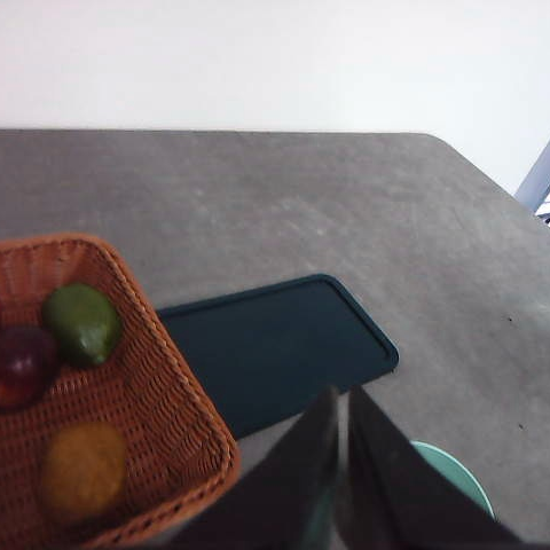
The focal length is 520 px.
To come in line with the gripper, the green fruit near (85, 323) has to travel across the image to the right.
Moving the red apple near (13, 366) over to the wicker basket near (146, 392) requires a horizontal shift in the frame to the right.
